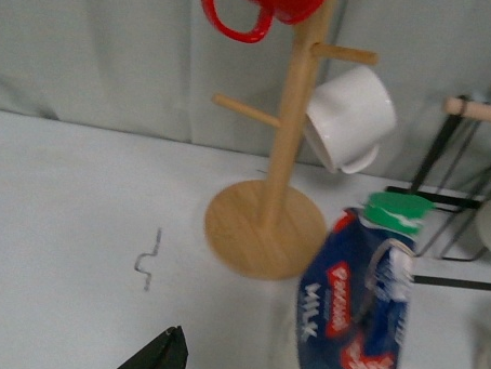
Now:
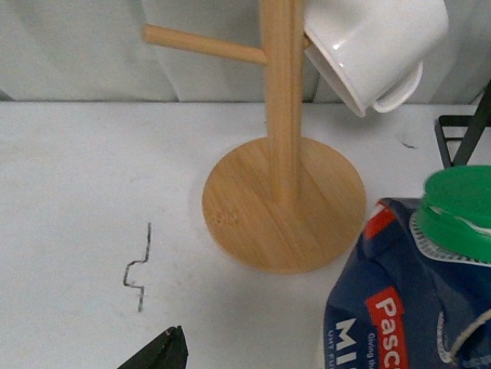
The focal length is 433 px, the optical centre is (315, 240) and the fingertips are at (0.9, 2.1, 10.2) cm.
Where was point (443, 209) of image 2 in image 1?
[375, 205]
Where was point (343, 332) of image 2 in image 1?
[310, 291]
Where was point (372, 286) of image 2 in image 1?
[332, 261]
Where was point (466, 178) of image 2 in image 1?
[386, 195]
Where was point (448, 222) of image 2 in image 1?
[377, 210]
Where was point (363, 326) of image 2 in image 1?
[324, 286]
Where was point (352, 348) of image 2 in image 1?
[315, 300]
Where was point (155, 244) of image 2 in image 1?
[162, 243]
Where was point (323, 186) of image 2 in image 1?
[296, 221]
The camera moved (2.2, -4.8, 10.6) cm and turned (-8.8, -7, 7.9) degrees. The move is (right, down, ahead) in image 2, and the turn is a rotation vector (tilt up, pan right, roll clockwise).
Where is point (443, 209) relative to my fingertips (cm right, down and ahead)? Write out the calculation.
Same point in image 1: (375, 205)
Lens distortion: small
Corrected for the turn = (375, 205) rotated by (8.8, 7, -7.9) degrees = (422, 123)
Disparity in y = 123 - 209 = -86 px
Pixels from centre = 123 - 240 = -117 px
Depth = (focal length * move down - pixels from centre * move ahead) / disparity = (433 * (-4.8) - (-117) * 10.6) / (-86) = (-2078.4 - (-1240.2)) / (-86) = -838.2 / (-86) = 9.7 cm
Right of the camera = (x - centre x) * depth / focal length = (443 - 315) * 9.7 / 433 = 2.9 cm
Down from the camera = (y - centre y) * depth / focal length = (209 - 240) * 9.7 / 433 = -0.7 cm
From the fingertips = (right, down, depth) - fingertips = (2.9, -0.7, 9.7) - (0.9, 2.1, 10.2) = (2.0, -2.8, -0.5) cm
Is that point where the fingertips would close? no
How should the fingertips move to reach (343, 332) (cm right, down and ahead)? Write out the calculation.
Same point in image 1: (310, 291)
Lens distortion: small
Corrected for the turn = (310, 291) rotated by (8.8, 7, -7.9) degrees = (365, 221)
Disparity in y = 221 - 332 = -111 px
Pixels from centre = 221 - 240 = -19 px
Depth = (focal length * move down - pixels from centre * move ahead) / disparity = (433 * (-4.8) - (-19) * 10.6) / (-111) = (-2078.4 - (-201.4)) / (-111) = -1877 / (-111) = 16.9 cm
Right of the camera = (x - centre x) * depth / focal length = (343 - 315) * 16.9 / 433 = 1.1 cm
Down from the camera = (y - centre y) * depth / focal length = (332 - 240) * 16.9 / 433 = 3.6 cm
From the fingertips = (right, down, depth) - fingertips = (1.1, 3.6, 16.9) - (0.9, 2.1, 10.2) = (0.2, 1.5, 6.7) cm
Is that point where the fingertips would close? no
